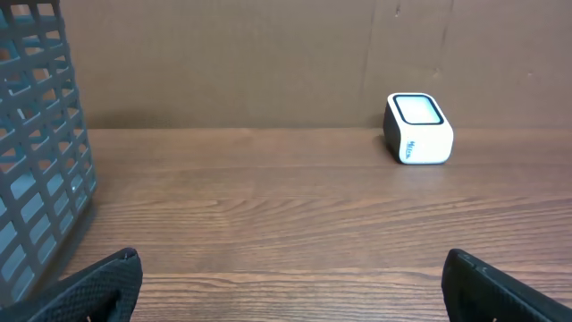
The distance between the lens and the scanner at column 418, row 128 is 46.5cm.
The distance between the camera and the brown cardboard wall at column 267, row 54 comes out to 55.7cm.
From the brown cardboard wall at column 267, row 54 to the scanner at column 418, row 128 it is 30.6cm.
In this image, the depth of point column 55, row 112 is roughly 26.1cm.
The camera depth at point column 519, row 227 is 35.7cm.
